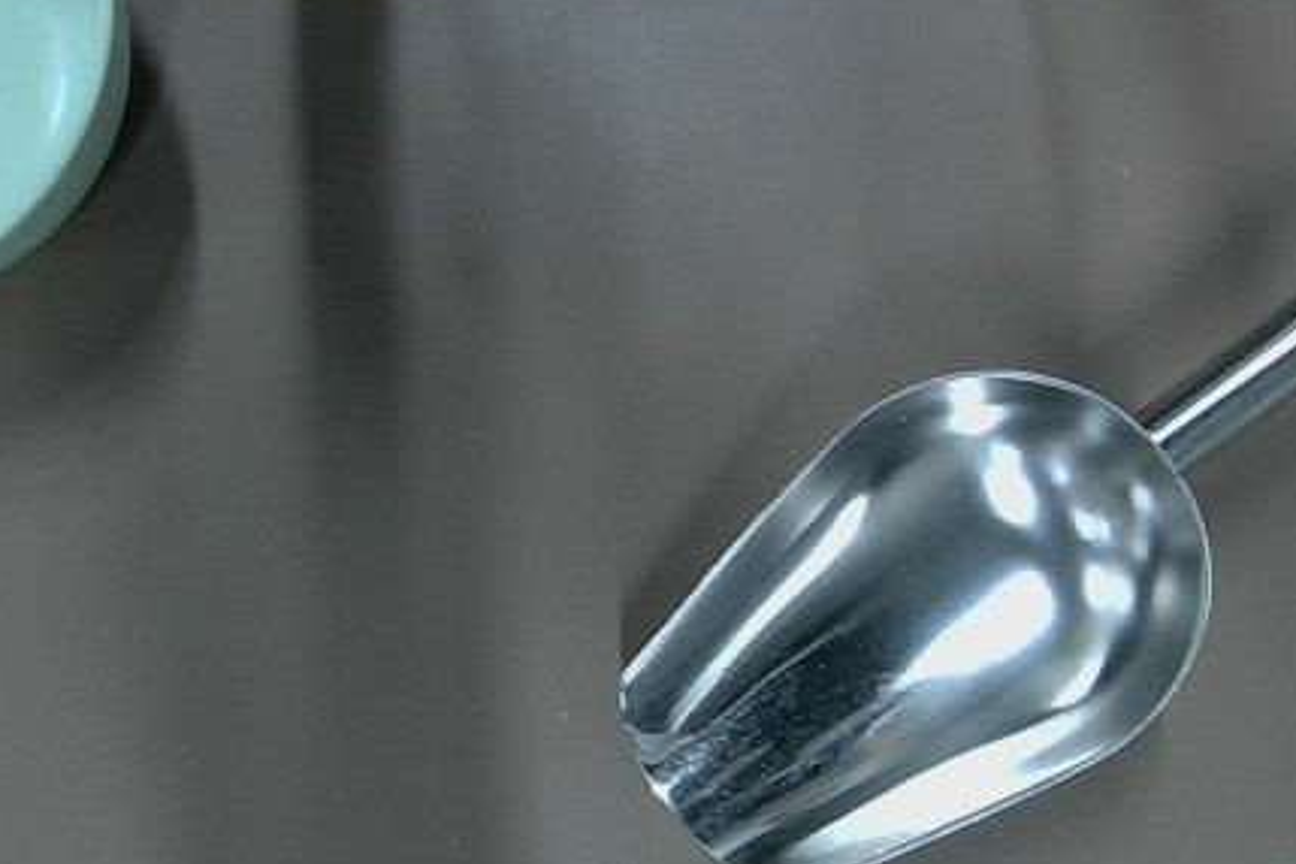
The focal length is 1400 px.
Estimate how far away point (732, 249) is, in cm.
36.6
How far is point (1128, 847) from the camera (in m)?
0.358
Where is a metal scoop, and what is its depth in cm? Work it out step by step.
Position in the image: (944, 626)
Opposite edges: (1021, 371), (1179, 687)
Size in the image = √((1179 - 1021)² + (687 - 371)²) = 353 px
Actual size ≈ 8.0 cm
Depth = focal length × actual size / size in the image = 1400 × 8.0 / 353 = 31.7 cm
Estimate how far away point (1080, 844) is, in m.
0.359
